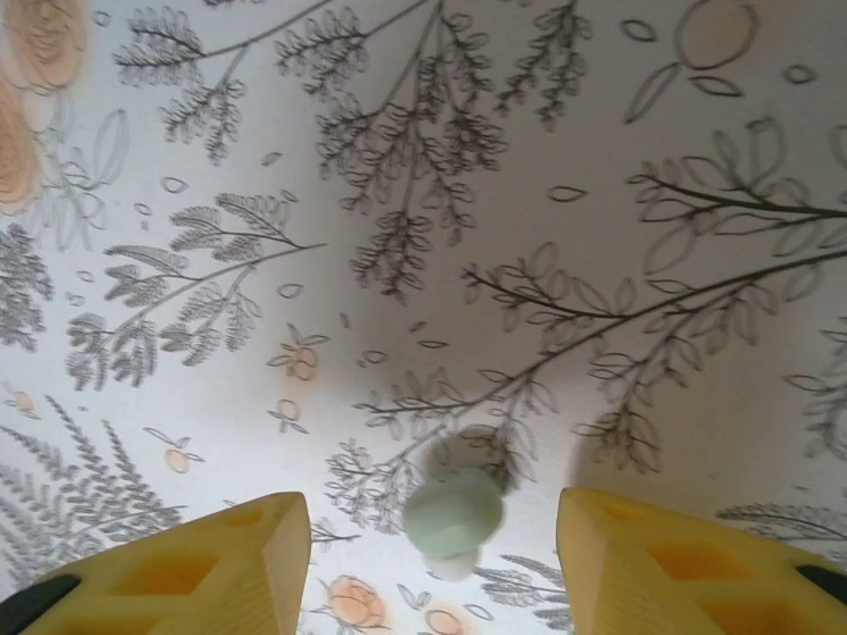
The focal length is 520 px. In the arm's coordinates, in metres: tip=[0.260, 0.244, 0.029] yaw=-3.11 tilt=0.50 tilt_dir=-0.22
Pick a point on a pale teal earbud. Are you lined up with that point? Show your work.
Pale teal earbud: at (454, 512)
Where the gripper would land: (458, 481)
Offset right in the image ≈ 0.000 m
Offset up in the image ≈ -0.005 m
Image right, in the arm's axes = (cos(yaw), sin(yaw)) = (cos(-3.11), sin(-3.11)) = (-1.000, -0.032)
Image up, in the arm's axes = (-sin(yaw), cos(yaw)) = (0.032, -1.000)
Move = offset right * image right + offset up * image up = 0.000 * (-1.000, -0.032) + (-0.005) * (0.032, -1.000) = (0.000, 0.005) m
Target = tip + move = (0.260, 0.244) + (0.000, 0.005) = (0.260, 0.249) m
Distance to move = sqrt(0.000^2 + 0.005^2) = 0.005 m
Lined up (within 0.02 m)? 0.005 < 0.02, so yes
